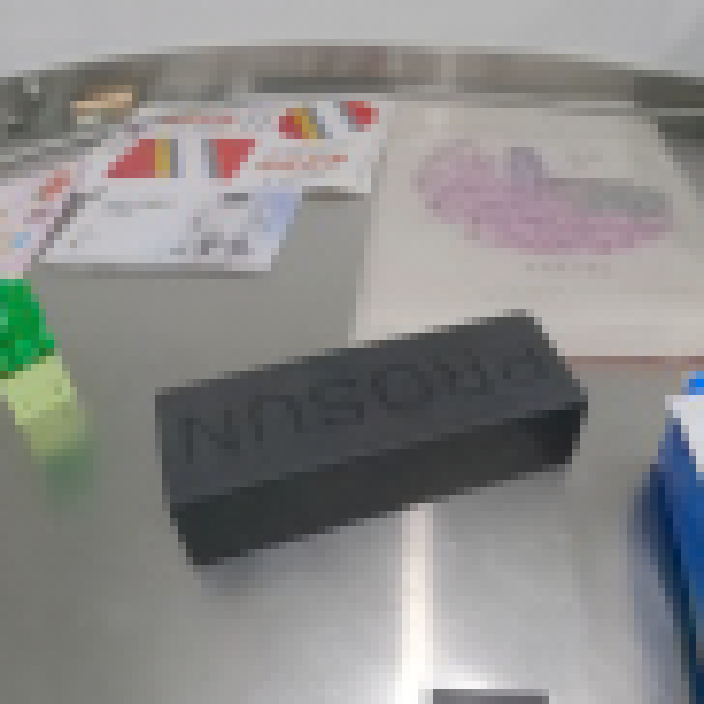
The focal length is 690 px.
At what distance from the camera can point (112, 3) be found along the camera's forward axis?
1.718 feet

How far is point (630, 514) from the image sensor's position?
243 millimetres

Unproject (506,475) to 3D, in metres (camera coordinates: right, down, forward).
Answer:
(0.060, 0.048, 0.256)

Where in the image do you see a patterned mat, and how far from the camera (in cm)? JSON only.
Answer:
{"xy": [553, 205], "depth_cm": 39.4}

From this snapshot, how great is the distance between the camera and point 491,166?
431 mm

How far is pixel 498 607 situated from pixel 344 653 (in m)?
0.06

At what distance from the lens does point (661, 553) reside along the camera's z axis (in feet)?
0.75

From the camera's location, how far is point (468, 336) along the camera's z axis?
0.27 meters

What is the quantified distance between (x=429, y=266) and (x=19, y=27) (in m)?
0.50

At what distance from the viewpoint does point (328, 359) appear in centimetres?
25.9

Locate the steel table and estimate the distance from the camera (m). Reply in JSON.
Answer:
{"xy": [166, 669], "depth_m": 0.206}

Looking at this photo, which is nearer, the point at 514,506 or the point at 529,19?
the point at 514,506

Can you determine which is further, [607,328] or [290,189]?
[290,189]

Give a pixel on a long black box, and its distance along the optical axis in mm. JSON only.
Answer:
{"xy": [367, 429], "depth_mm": 232}

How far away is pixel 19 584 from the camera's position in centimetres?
23.0

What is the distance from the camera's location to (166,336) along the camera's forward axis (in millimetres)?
331

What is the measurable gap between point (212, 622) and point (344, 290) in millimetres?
187

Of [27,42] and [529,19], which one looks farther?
[27,42]

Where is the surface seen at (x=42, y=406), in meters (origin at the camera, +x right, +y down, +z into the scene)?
(-0.146, 0.022, 0.294)

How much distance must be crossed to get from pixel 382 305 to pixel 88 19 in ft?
1.45
